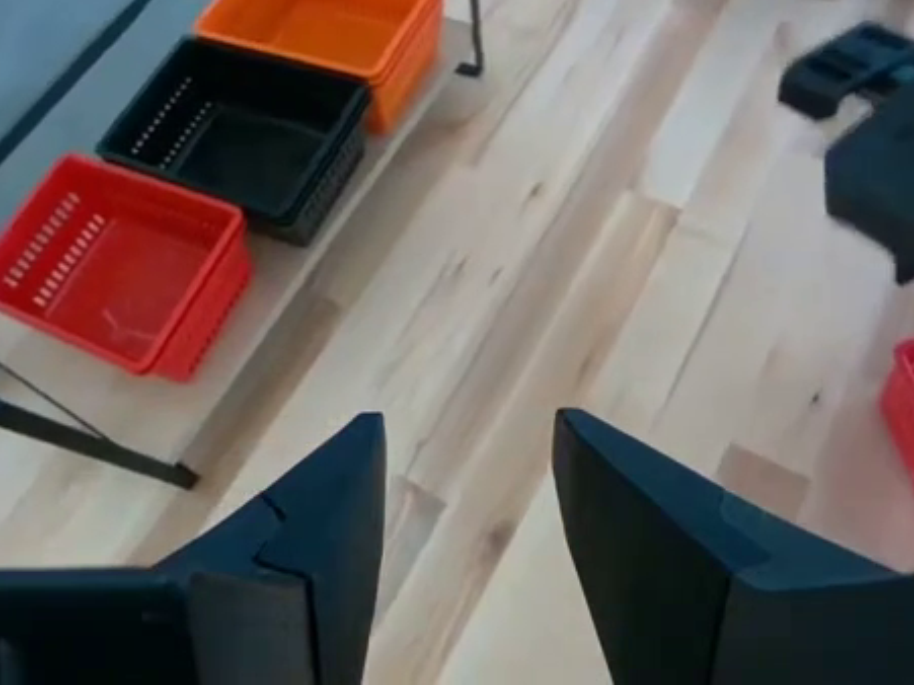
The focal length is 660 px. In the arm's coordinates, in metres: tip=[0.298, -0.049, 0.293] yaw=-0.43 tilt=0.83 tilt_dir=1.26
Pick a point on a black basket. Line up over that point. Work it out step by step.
Black basket: pixel (242, 124)
Going straight down, the gripper lands at: (494, 599)
Error right in the image ≈ -0.169 m
Error up in the image ≈ 0.327 m
Image right, in the arm's axes = (cos(yaw), sin(yaw)) = (cos(-0.43), sin(-0.43)) = (0.909, -0.417)
Image up, in the arm's axes = (-sin(yaw), cos(yaw)) = (0.417, 0.909)
Move = error right × image right + error up × image up = -0.169 × (0.909, -0.417) + 0.327 × (0.417, 0.909) = (-0.017, 0.368) m
Target = tip + move = (0.298, -0.049) + (-0.017, 0.368) = (0.281, 0.319) m
Length of the move = √((-0.017)² + 0.368²) = 0.368 m
Lined up to begin with (within 0.02 m)? 0.368 ≥ 0.02, so no
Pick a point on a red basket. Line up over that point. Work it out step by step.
Red basket: pixel (114, 266)
Going straight down, the gripper lands at: (494, 599)
Error right in the image ≈ -0.254 m
Error up in the image ≈ 0.217 m
Image right, in the arm's axes = (cos(yaw), sin(yaw)) = (cos(-0.43), sin(-0.43)) = (0.909, -0.417)
Image up, in the arm's axes = (-sin(yaw), cos(yaw)) = (0.417, 0.909)
Move = error right × image right + error up × image up = -0.254 × (0.909, -0.417) + 0.217 × (0.417, 0.909) = (-0.140, 0.303) m
Target = tip + move = (0.298, -0.049) + (-0.140, 0.303) = (0.158, 0.254) m
Length of the move = √((-0.140)² + 0.303²) = 0.334 m
Lined up to begin with (within 0.02 m)? 0.334 ≥ 0.02, so no
